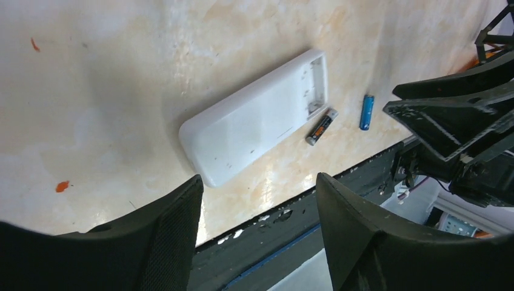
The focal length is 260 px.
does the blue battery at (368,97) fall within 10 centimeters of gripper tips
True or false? False
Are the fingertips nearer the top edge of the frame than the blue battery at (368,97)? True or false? False
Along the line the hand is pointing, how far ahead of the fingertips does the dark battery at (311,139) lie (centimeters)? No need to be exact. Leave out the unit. 9
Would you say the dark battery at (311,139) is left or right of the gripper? right
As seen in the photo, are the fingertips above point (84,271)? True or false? True
